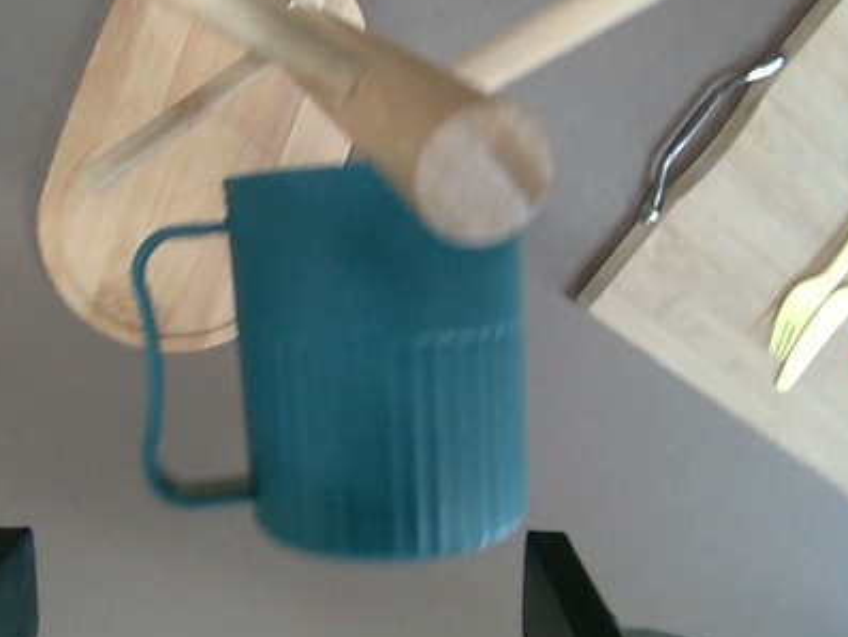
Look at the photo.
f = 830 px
Aiming the end effector at the cup requires, in the camera image, a move up.
Relative to the end effector, the cutting board at <693, 287> falls on the right.
Relative to the jaws, the side-to-side position of the cup is 2.1 centimetres to the right.
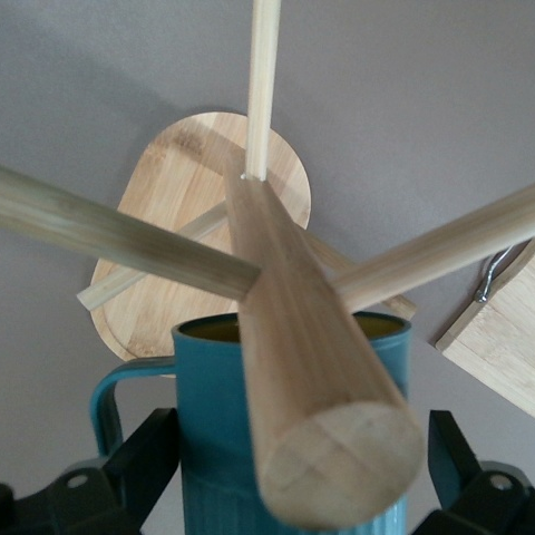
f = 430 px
Relative to the end effector, the cutting board at <503, 340> falls on the right.
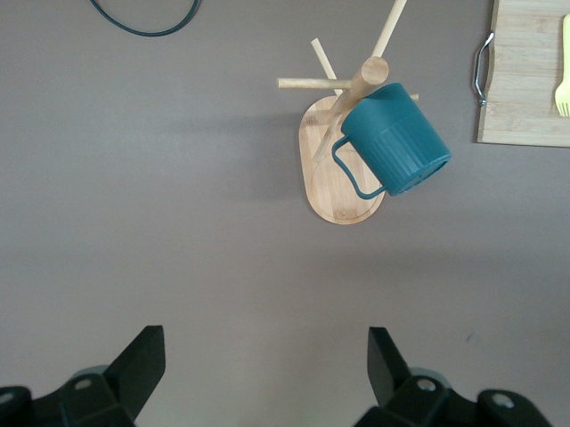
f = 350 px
Relative to the end effector, the cup falls on the right.
